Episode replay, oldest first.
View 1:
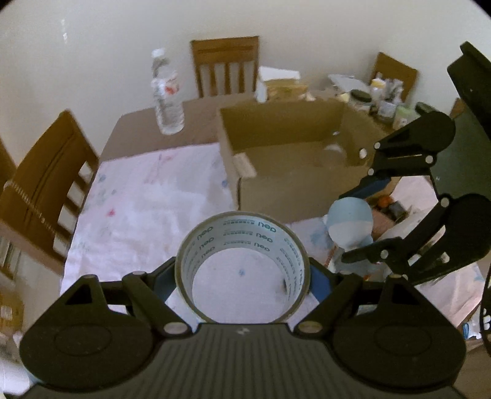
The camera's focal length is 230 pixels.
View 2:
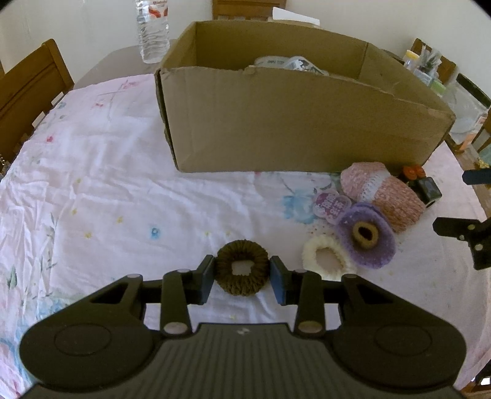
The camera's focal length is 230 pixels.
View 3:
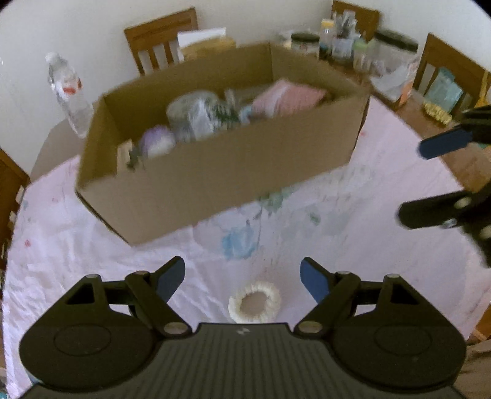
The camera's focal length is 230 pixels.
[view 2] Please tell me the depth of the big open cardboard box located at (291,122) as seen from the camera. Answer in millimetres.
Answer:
167
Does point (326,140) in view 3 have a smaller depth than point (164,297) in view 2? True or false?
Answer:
false
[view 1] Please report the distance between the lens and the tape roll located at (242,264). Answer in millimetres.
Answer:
306
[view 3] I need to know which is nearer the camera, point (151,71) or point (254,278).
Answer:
point (254,278)
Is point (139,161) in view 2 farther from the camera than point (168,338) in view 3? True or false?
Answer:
true
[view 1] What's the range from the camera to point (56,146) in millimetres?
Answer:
409
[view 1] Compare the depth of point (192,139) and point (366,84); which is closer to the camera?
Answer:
point (192,139)
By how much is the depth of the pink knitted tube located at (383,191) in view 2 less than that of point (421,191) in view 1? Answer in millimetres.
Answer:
229
